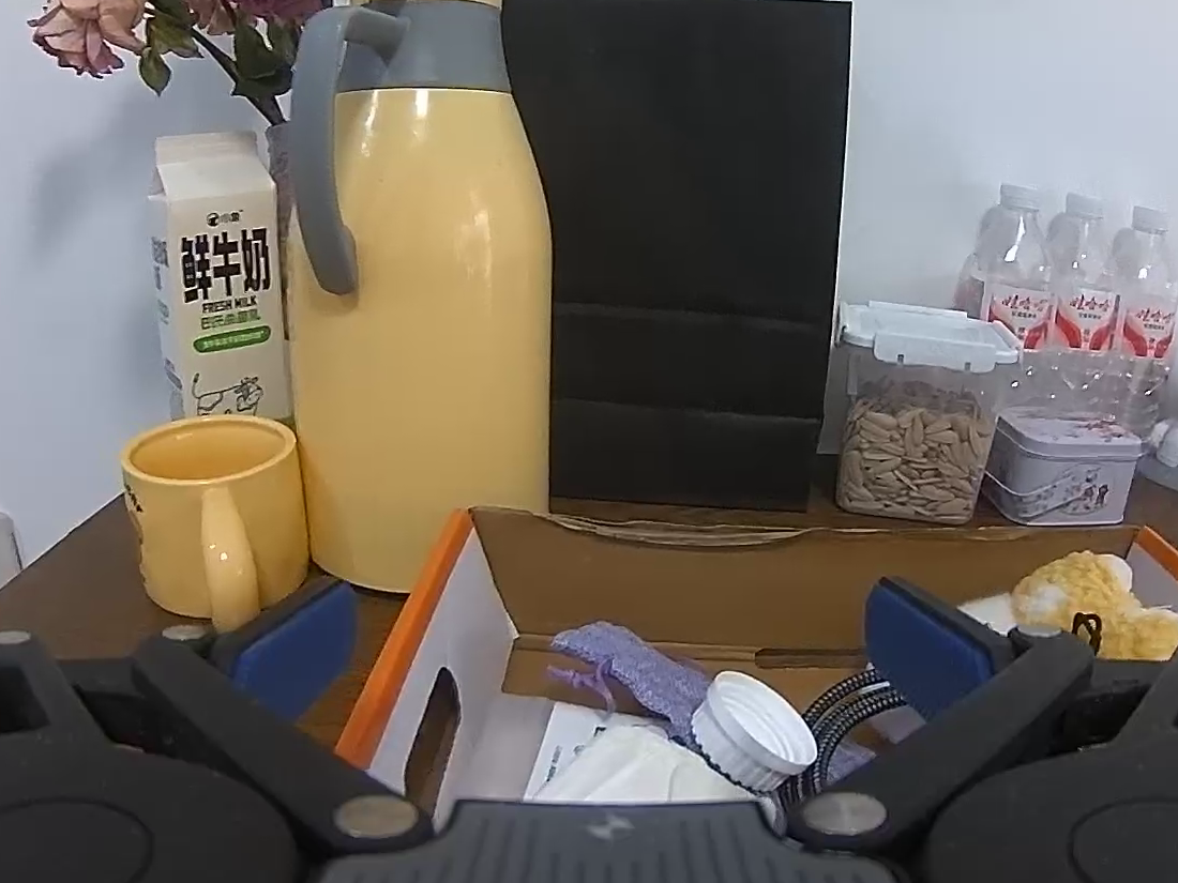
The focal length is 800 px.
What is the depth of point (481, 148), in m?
0.361
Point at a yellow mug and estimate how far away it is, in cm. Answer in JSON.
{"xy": [212, 529], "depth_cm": 31.0}
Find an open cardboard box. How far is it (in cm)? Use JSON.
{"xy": [426, 614], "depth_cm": 26.0}
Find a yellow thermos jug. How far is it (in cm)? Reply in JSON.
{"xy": [421, 358], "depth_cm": 36.3}
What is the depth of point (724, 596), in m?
0.342
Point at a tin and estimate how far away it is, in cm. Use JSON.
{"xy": [1063, 465], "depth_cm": 48.2}
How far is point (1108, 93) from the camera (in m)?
0.532
